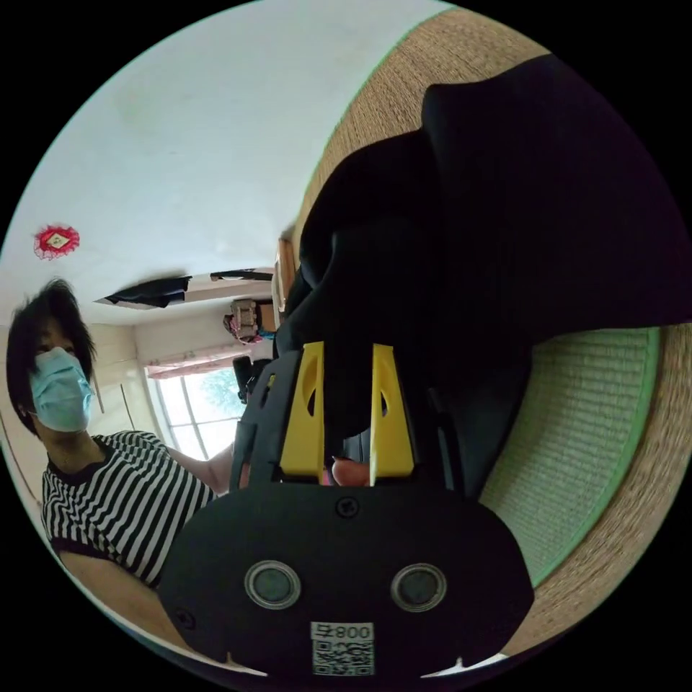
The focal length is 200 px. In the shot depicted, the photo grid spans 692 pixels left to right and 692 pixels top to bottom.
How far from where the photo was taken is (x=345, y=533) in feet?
0.127

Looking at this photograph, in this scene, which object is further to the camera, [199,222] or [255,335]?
[255,335]

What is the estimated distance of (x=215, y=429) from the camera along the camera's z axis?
3.174 meters

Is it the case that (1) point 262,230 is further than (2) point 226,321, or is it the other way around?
(2) point 226,321

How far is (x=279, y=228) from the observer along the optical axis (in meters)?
0.712

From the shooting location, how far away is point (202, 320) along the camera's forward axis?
8.624 feet

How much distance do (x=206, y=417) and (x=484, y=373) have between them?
415.9 cm

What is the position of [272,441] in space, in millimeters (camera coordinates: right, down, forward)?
(-27, 32, 66)

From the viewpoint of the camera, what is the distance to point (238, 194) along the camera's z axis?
436 mm

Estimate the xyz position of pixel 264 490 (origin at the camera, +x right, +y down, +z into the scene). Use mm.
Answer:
(-24, 39, 47)

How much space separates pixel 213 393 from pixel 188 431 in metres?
0.986

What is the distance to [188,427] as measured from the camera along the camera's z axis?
2959mm

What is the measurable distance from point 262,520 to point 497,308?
0.532ft

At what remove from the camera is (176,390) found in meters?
2.824

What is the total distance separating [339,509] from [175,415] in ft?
14.399

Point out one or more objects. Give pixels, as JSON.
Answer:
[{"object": "black long sleeve", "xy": [504, 216]}, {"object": "mat", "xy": [577, 418]}, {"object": "window", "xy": [194, 411]}]

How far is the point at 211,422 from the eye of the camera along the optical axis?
3.128 metres

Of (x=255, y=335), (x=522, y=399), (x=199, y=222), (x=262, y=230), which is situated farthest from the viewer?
(x=255, y=335)
